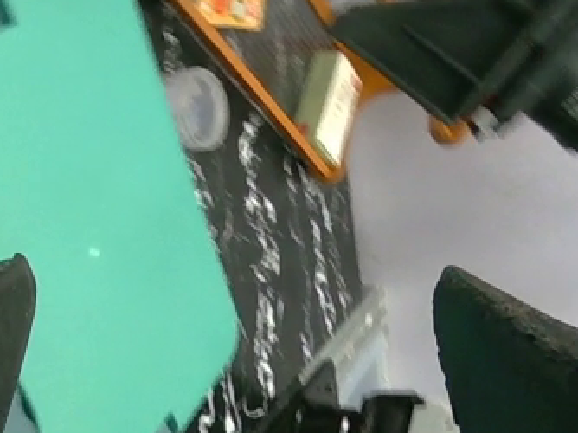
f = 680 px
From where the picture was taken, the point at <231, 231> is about 24.9 inches away.
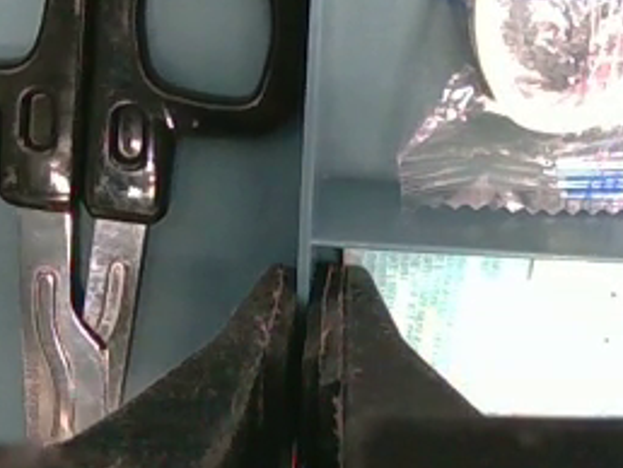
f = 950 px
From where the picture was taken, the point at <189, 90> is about 5.7 inches away.
